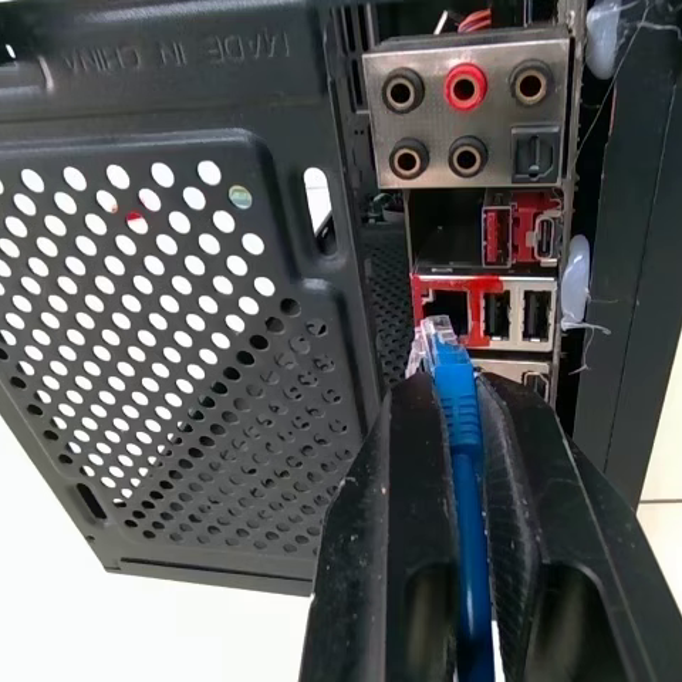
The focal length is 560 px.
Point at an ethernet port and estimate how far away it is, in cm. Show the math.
Pixel: (449, 304)
Endpoints: (424, 313), (468, 313)
Apparent size = 468 - 424 = 44 px
Real size: about 1.0 cm
Depth = focal length * real size / apparent size = 560 * 1.0 / 44 = 12.7 cm
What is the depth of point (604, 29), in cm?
9.3
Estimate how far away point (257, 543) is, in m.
0.185
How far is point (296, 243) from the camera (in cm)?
12.2
